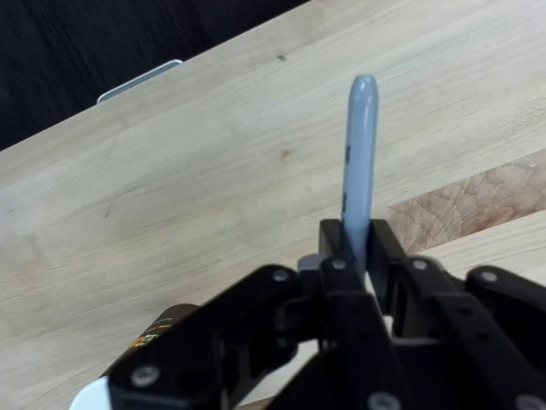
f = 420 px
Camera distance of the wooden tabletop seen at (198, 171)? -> 31.4 centimetres.
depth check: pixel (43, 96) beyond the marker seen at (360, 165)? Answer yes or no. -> Yes.
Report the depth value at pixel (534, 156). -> 28.5 centimetres.
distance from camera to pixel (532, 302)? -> 10.6 centimetres.
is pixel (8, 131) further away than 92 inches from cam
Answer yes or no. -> No.
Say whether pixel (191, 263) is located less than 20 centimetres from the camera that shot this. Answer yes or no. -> No.
